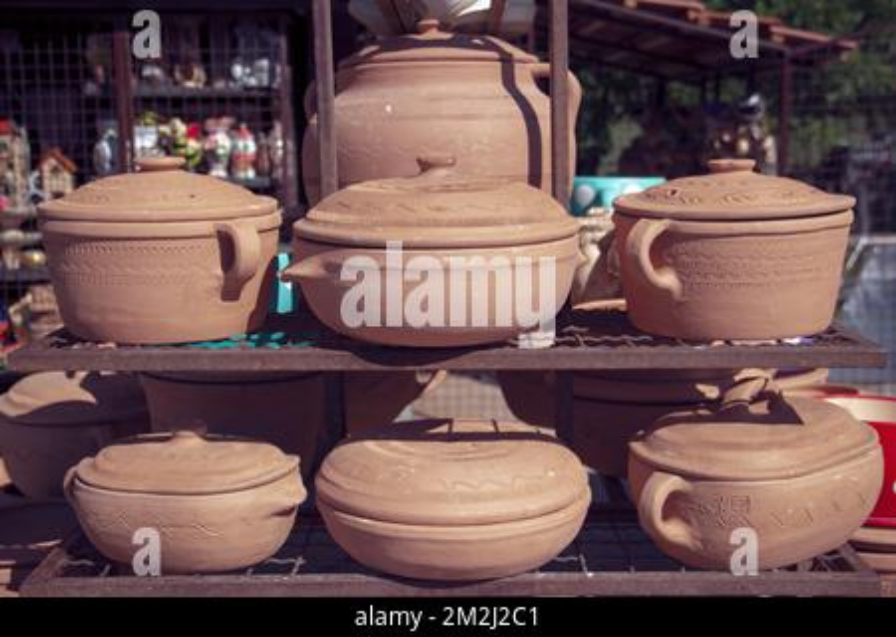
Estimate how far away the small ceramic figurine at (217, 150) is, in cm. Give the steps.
Edge pixels: (220, 116), (220, 177)
True size ≈ 33.2 cm
Apparent size = 177 - 116 = 61 px
Focal length ≈ 1030 px
Distance from the camera = focal length × true size / apparent size = 1030 × 33.2 / 61 = 560.6 cm
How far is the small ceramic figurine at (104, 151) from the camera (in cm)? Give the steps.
Edge pixels: (105, 120), (105, 175)
True size ≈ 29.5 cm
Apparent size = 175 - 120 = 55 px
Distance from the camera = focal length × true size / apparent size = 1030 × 29.5 / 55 = 552.5 cm
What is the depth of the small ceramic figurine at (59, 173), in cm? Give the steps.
Edge pixels: (55, 146), (55, 198)
True size ≈ 27.9 cm
Apparent size = 198 - 146 = 52 px
Distance from the camera = focal length × true size / apparent size = 1030 × 27.9 / 52 = 552.6 cm
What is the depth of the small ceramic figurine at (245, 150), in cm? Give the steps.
Edge pixels: (245, 122), (242, 180)
True size ≈ 31.4 cm
Apparent size = √((245 - 242)² + (180 - 122)²) = 58 px
Distance from the camera = focal length × true size / apparent size = 1030 × 31.4 / 58 = 557.6 cm
